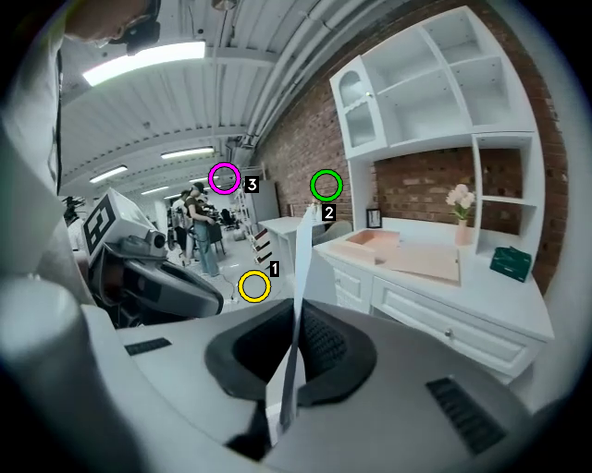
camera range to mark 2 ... 5.1 feet
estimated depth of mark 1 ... 5.8 feet
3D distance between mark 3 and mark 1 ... 12.3 feet
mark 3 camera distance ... 13.1 feet
